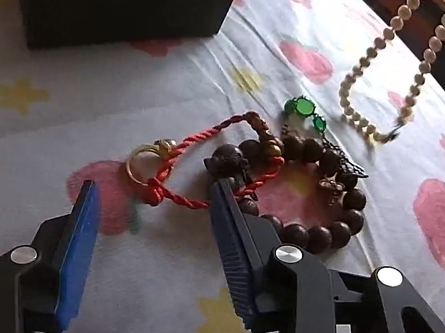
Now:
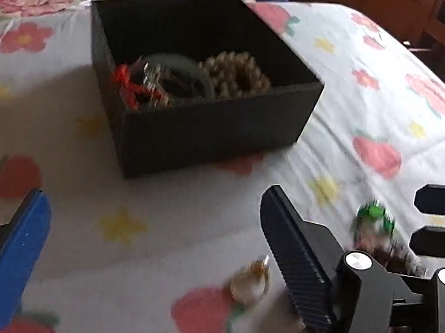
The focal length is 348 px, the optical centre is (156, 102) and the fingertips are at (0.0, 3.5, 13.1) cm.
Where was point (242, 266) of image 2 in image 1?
[150, 142]
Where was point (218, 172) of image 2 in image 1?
[131, 52]
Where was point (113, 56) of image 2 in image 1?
out of view
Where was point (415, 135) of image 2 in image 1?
[349, 53]
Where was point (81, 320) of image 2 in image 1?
out of view
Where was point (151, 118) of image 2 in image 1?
out of view
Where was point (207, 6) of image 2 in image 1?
out of view
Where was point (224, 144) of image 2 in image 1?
[137, 18]
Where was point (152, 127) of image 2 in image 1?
out of view
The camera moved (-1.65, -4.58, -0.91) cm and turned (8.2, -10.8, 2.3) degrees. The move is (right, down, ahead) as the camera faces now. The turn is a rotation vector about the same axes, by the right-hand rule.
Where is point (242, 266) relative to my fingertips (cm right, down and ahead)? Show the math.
Same point in image 1: (150, 142)
Lens distortion: too large to triangulate
Depth by eye ≈ 16.5 cm
Right of the camera ≈ 4.5 cm
Down from the camera ≈ 8.7 cm
From the fingertips = (right, down, depth) - fingertips = (4.5, 8.7, 16.5) - (0.0, 3.5, 13.1) = (4.5, 5.2, 3.4) cm
Is that point where the fingertips would close? no
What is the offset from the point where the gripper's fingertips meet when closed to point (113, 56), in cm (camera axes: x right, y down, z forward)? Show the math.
Same point in image 1: out of view, so can't triangulate
Depth by eye ≈ 27.8 cm
Right of the camera = (x - centre x) * depth / focal length = (113 - 156) * 27.8 / 348 = -3.4 cm
Down from the camera = (y - centre y) * depth / focal length = (56 - 102) * 27.8 / 348 = -3.7 cm
From the fingertips = (right, down, depth) - fingertips = (-3.4, -3.7, 27.8) - (0.0, 3.5, 13.1) = (-3.4, -7.2, 14.7) cm
Is that point where the fingertips would close? no
